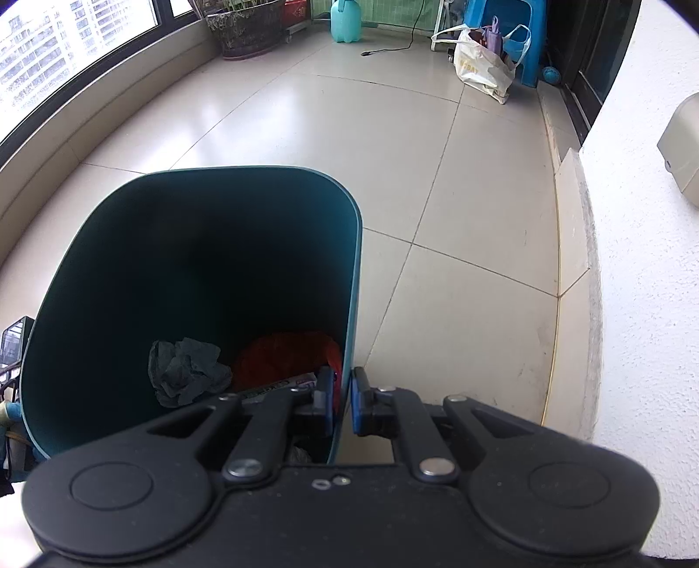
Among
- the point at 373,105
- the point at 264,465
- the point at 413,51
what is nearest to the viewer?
the point at 264,465

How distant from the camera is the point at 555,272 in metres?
0.492

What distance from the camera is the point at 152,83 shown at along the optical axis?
2.722 feet

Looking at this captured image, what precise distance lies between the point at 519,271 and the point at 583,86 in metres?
0.858

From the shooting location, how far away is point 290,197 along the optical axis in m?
0.203

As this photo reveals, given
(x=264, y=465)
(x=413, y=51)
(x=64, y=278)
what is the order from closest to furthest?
(x=264, y=465) → (x=64, y=278) → (x=413, y=51)

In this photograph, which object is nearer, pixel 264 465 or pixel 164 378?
pixel 264 465

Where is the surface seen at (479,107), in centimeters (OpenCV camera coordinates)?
(39.2, -53.8, 75.8)

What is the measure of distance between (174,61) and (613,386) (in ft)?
4.874

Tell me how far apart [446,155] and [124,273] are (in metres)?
0.646

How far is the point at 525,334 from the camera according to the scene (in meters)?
0.440

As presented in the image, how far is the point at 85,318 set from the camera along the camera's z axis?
0.621 feet

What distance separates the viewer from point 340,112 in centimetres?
72.6

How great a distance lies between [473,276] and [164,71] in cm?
122.2

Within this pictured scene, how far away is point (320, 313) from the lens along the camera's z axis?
341mm

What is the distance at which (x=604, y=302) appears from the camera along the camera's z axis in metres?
0.343

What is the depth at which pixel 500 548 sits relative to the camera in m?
0.034

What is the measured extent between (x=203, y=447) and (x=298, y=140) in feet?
2.358

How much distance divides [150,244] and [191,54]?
3.939ft

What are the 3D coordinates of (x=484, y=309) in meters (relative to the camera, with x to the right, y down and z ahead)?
(0.216, 0.020, 0.463)

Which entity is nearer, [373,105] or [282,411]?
[282,411]

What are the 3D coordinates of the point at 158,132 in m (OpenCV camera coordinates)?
(-0.522, -0.467, 0.734)
